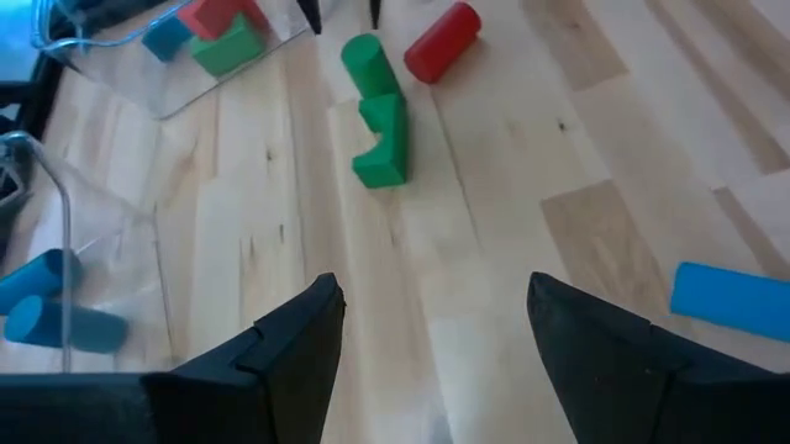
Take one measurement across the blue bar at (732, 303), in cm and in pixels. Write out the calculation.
Real span ≈ 2.8 cm
Opposite edges: (728, 327), (738, 271)
Span in pixels = √((738 − 728)² + (327 − 271)²) = 57 px
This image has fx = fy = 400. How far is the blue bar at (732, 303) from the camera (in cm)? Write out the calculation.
Distance from the camera = focal length × real span / span in pixels = 400 × 2.8 / 57 = 19.6 cm
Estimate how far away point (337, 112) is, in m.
0.339
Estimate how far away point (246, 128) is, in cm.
36.6
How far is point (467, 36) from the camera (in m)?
0.310
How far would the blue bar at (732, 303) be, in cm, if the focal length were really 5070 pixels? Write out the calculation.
Distance from the camera = focal length × real span / span in pixels = 5070 × 2.8 / 57 = 249.1 cm
